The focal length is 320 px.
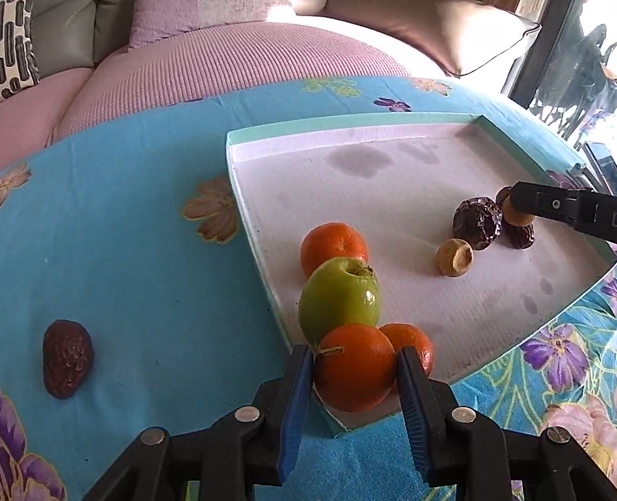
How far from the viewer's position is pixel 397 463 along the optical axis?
13.0 centimetres

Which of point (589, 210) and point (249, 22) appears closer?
point (589, 210)

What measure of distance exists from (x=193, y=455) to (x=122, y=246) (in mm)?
187

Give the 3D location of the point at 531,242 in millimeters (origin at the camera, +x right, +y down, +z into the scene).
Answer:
(181, -9, 216)

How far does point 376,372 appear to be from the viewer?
10.4cm

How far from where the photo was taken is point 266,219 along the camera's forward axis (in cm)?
22.7

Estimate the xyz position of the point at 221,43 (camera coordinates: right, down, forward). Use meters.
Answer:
(-0.175, -0.388, 0.496)

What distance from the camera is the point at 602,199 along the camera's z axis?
85 millimetres

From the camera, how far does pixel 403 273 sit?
20.4 cm

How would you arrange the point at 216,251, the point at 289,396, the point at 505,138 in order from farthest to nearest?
the point at 505,138 > the point at 216,251 > the point at 289,396

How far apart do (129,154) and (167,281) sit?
170mm

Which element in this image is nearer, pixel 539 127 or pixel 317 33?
pixel 539 127

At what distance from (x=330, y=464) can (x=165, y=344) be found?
11.0cm

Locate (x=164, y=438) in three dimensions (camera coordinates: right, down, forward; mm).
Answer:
(-38, 46, 65)

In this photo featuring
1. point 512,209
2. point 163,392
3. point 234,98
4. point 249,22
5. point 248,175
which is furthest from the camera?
point 249,22

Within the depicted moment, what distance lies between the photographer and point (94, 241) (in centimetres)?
21.0

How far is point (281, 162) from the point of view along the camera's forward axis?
10.59 inches

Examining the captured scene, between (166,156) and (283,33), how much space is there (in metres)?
0.44

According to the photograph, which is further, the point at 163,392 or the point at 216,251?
the point at 216,251

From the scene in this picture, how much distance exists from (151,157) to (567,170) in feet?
1.68

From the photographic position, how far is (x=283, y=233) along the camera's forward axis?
0.720 feet

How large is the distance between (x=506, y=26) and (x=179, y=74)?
67.9 centimetres

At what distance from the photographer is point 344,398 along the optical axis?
106 millimetres
